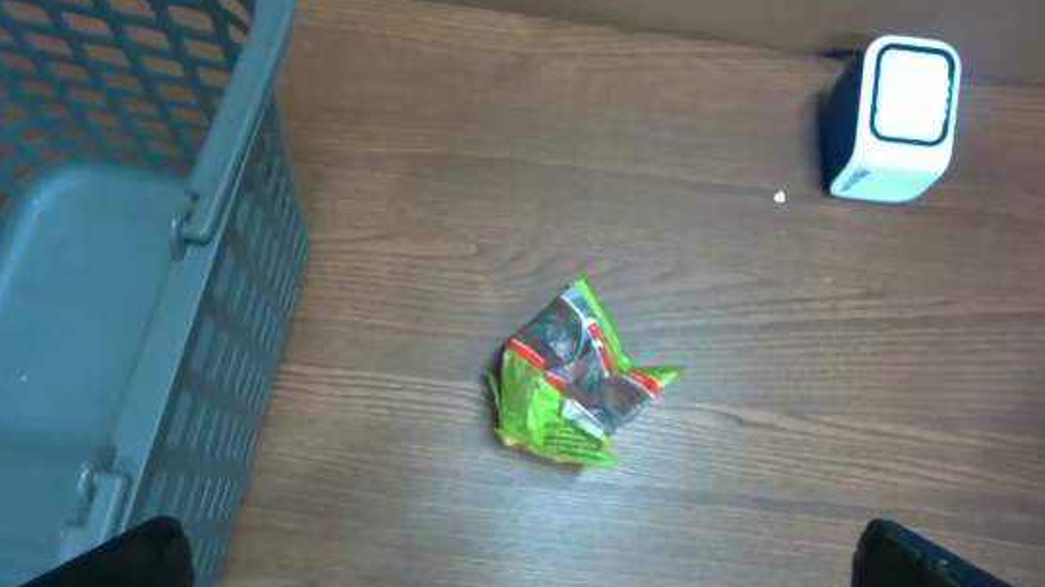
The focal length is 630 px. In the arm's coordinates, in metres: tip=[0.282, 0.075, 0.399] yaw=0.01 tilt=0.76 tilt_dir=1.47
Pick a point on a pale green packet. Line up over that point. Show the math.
Pale green packet: pixel (572, 388)
Where the gripper would land: (455, 531)
Gap right in the image ≈ 0.085 m
Gap up in the image ≈ 0.106 m
Image right, in the arm's axes = (cos(yaw), sin(yaw)) = (cos(0.01), sin(0.01)) = (1.000, 0.010)
Image up, in the arm's axes = (-sin(yaw), cos(yaw)) = (-0.010, 1.000)
Move = gap right * image right + gap up * image up = 0.085 * (1.000, 0.010) + 0.106 * (-0.010, 1.000) = (0.084, 0.107) m
Goal = tip + move = (0.282, 0.075) + (0.084, 0.107) = (0.366, 0.182) m
Distance to move = sqrt(0.084^2 + 0.107^2) = 0.136 m
Lined up before moving (within 0.02 m)? 0.136 >= 0.02, so no
